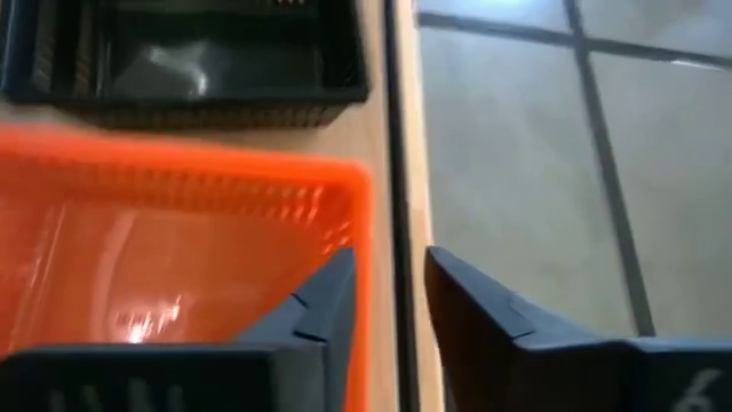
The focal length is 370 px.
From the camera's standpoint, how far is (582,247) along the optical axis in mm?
1124

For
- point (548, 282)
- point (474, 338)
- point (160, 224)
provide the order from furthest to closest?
point (548, 282) > point (160, 224) > point (474, 338)

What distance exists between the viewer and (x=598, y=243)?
114.0 cm

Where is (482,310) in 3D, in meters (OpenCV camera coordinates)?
(0.021, 0.020, 0.071)

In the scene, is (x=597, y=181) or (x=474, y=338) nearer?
(x=474, y=338)

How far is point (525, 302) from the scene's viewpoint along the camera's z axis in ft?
0.240

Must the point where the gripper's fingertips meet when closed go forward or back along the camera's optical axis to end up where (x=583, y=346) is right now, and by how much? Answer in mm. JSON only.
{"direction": "back", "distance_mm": 63}

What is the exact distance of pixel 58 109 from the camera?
8.55 inches

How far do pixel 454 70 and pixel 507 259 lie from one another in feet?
2.069

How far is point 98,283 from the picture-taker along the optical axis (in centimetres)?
23.6

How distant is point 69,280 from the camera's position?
0.229 meters

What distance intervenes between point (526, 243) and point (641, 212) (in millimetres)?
453

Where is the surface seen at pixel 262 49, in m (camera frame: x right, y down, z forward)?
(-0.084, -0.124, 0.294)

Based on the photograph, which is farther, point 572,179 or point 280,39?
point 572,179

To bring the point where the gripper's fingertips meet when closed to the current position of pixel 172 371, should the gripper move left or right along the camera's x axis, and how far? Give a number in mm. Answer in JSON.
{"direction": "left", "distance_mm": 29}

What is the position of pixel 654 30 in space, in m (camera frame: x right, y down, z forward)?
(1.154, -0.712, 1.491)

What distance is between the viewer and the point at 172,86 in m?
0.272

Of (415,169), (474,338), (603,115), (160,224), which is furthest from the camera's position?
(603,115)

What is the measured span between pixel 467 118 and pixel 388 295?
3.367ft

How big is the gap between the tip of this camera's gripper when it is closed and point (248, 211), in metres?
0.169

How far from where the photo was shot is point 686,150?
132.9cm

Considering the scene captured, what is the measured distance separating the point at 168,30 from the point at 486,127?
105.0 cm

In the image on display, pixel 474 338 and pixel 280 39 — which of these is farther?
pixel 280 39

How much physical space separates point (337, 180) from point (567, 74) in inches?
55.34

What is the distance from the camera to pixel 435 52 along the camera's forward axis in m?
1.233

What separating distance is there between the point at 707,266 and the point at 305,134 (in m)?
1.487

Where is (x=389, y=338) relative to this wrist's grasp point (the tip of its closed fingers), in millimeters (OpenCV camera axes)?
(4, 70, 143)
